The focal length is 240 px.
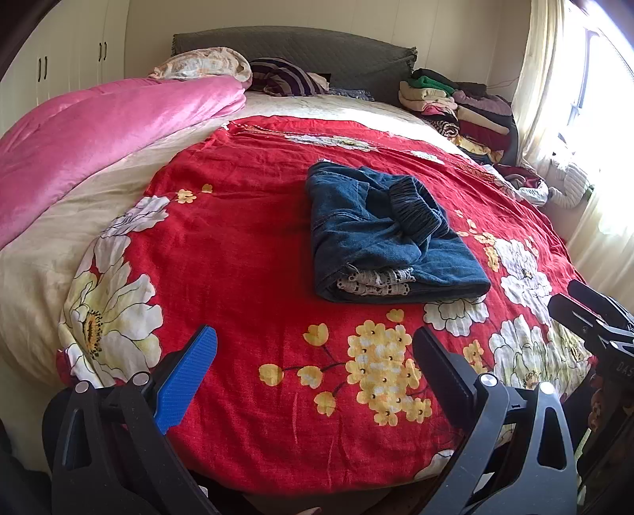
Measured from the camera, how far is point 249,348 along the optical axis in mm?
161

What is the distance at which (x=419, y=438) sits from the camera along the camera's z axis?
13.3 centimetres

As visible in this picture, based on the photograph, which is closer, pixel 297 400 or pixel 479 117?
pixel 297 400

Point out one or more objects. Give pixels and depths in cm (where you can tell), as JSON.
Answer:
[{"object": "grey headboard", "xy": [294, 43]}, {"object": "curtained window", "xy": [574, 79]}, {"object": "pants", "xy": [390, 233], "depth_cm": 19.6}, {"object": "red floral sheet", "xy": [246, 246], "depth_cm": 22.5}, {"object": "bed", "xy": [40, 254]}, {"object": "pink quilt", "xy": [99, 130]}]

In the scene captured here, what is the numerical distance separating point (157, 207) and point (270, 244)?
153 mm

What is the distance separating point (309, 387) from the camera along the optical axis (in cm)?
15.0

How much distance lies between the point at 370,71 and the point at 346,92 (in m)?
0.348

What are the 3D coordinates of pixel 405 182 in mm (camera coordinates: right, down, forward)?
(101, -87, 247)

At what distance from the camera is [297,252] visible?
0.229m

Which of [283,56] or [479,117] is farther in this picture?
[283,56]

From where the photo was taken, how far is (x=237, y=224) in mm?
247

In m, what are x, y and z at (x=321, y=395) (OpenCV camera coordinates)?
(0.005, 0.091, 0.148)

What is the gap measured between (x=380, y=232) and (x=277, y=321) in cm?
10.7

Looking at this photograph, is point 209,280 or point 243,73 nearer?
point 209,280

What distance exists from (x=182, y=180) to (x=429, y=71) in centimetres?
193.1

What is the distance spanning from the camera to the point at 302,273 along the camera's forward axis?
21.2 centimetres

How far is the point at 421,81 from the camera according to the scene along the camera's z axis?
51.85 inches

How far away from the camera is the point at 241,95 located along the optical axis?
777mm
